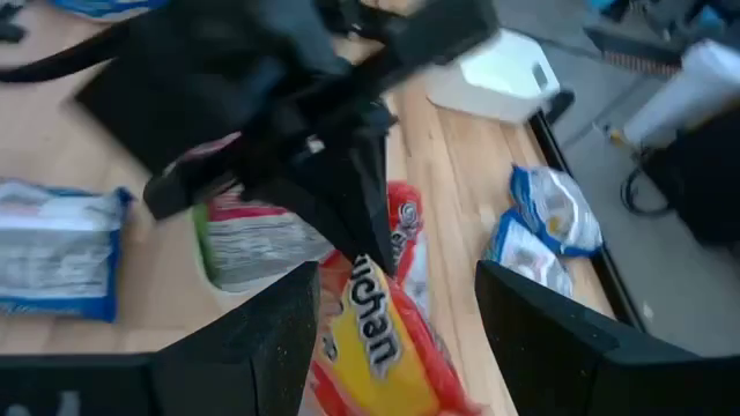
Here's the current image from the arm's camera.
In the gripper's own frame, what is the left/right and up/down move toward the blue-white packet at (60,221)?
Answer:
Shift 0.241 m to the left and 0.051 m down.
